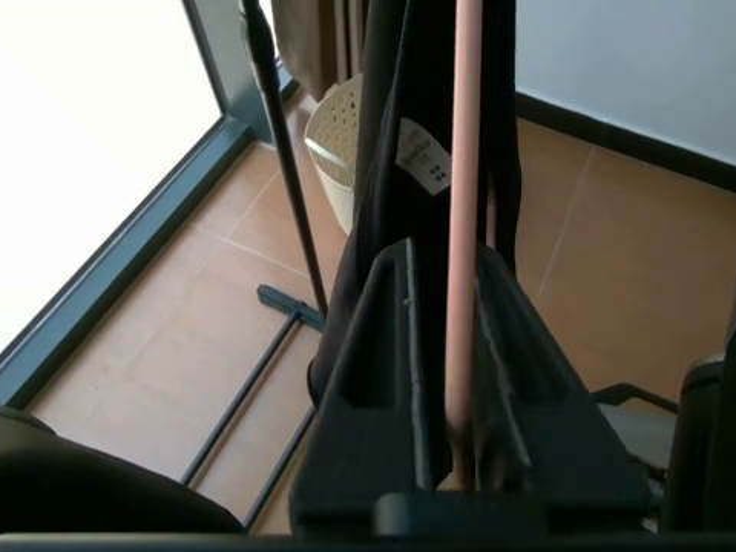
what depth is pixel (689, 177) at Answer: 143 centimetres
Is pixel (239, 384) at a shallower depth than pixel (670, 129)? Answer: Yes
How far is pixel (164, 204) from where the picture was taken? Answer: 137 centimetres
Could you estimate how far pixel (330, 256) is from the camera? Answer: 133 centimetres
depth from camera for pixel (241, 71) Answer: 133 centimetres
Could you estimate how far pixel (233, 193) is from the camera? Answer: 144 centimetres
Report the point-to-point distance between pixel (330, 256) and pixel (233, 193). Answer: 35 centimetres
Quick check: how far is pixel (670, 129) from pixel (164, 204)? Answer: 141 centimetres
